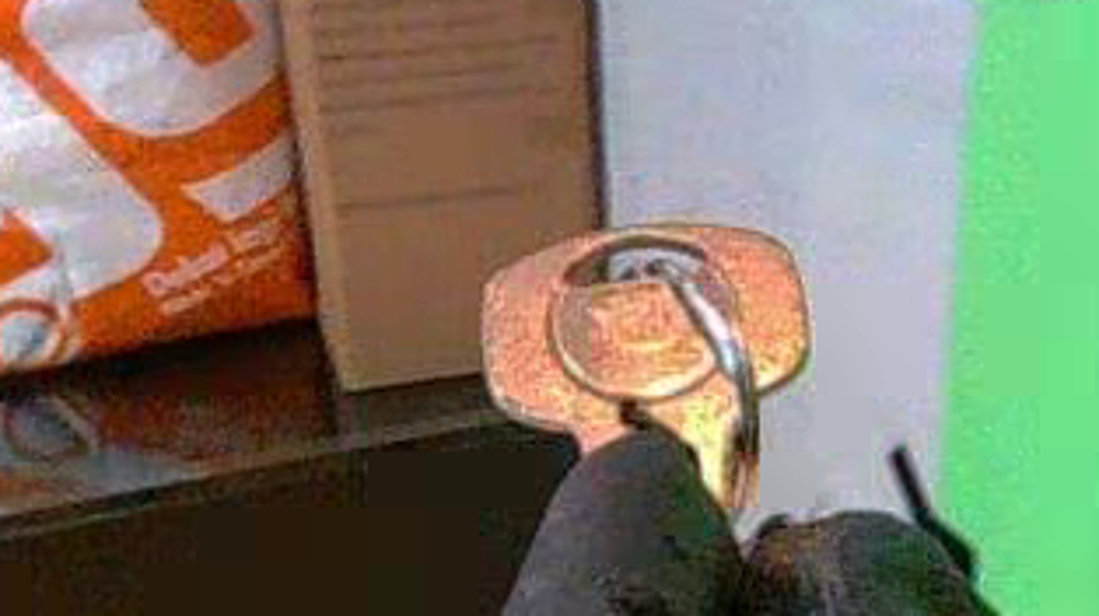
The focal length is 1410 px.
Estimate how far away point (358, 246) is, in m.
0.814
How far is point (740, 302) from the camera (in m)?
0.121
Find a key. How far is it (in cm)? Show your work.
Pixel: (673, 327)
Opposite edges: (505, 269), (779, 387)
Apparent size = √((779 - 505)² + (387 - 269)²) = 298 px
Physical size ≈ 2.6 cm
Depth = focal length · physical size / apparent size = 1410 · 2.6 / 298 = 12.3 cm
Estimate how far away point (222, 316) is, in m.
0.910
